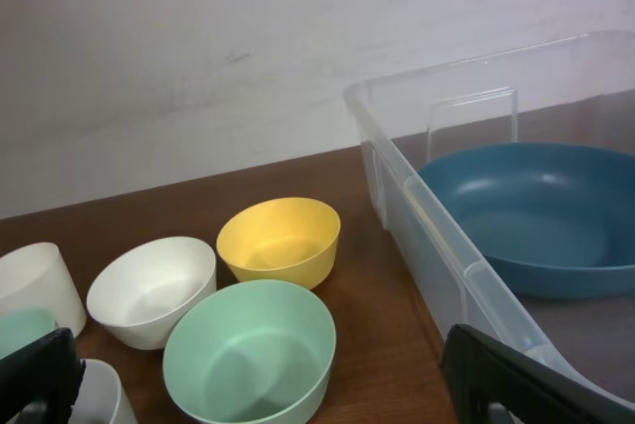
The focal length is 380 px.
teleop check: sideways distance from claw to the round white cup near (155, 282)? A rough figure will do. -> 11 centimetres to the left
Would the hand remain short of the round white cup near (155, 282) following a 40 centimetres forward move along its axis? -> nope
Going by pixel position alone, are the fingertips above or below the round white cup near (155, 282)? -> below
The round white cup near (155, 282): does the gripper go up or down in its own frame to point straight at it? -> down
